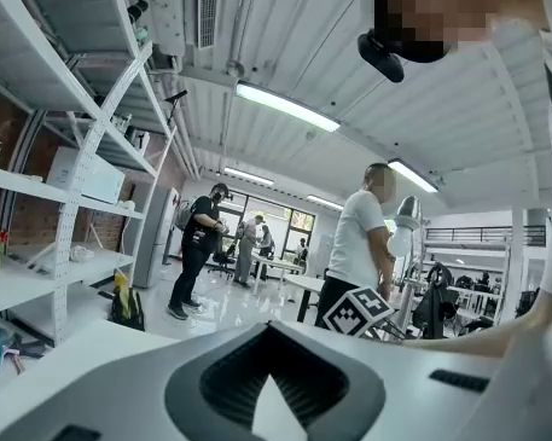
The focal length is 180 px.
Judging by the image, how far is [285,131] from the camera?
2897 mm

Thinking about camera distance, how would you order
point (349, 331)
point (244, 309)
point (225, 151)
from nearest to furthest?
point (349, 331)
point (244, 309)
point (225, 151)

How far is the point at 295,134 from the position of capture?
2.932 m

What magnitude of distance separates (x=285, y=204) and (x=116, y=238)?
363.0 centimetres

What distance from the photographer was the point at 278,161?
13.150 ft

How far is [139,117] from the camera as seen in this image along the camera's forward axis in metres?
1.294

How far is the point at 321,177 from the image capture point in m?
4.280

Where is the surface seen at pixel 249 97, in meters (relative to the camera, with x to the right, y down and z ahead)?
(-0.273, -1.324, 1.754)

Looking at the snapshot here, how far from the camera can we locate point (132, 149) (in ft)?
3.318

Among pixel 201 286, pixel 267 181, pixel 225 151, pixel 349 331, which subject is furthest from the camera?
pixel 267 181

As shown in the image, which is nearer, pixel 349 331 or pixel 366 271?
pixel 349 331

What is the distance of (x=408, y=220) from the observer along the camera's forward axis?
32.6 cm

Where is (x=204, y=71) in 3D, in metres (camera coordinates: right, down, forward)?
(-0.834, -1.810, 1.790)

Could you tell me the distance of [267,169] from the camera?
4037 millimetres

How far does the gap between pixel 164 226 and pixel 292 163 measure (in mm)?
2872

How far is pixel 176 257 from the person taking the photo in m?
4.635

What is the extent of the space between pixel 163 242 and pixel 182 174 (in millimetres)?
2550

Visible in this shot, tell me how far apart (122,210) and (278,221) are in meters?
3.888

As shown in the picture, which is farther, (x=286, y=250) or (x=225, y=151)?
(x=286, y=250)

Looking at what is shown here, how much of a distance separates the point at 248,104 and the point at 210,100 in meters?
0.582

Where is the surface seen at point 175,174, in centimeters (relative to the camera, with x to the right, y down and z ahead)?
(-238.4, -112.6, 398.3)

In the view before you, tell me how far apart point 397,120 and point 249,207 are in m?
3.619

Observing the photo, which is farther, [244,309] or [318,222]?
[318,222]
